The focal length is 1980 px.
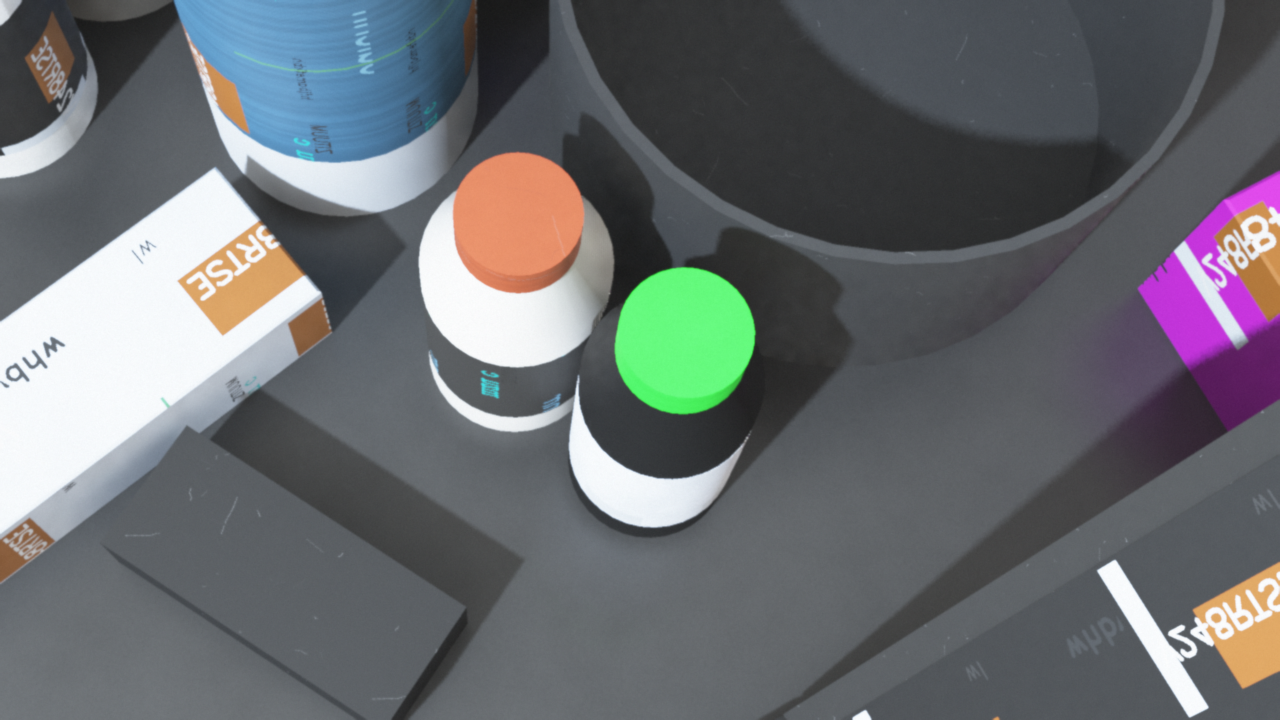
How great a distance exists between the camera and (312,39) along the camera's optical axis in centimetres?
45.3

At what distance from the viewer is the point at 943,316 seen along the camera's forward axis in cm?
52.1

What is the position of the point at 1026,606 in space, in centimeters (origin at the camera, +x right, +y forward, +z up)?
(8.7, 44.7, -5.6)

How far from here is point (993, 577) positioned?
54.5 centimetres

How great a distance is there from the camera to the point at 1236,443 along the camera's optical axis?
0.394m

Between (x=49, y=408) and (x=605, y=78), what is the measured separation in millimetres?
184

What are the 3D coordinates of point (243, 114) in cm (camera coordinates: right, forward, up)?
(-10.2, 50.9, 6.3)

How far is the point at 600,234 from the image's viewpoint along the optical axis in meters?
0.481

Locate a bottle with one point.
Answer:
[513,291]

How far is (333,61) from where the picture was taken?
1.526 feet

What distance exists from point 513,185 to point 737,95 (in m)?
0.141

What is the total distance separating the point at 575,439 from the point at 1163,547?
0.515ft

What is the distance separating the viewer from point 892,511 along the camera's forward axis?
54.9 centimetres

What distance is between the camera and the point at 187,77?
57.1 cm

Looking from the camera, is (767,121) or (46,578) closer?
(46,578)

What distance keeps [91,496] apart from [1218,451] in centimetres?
28.8

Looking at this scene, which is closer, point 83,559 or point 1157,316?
point 83,559

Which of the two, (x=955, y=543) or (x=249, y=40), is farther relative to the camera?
(x=955, y=543)
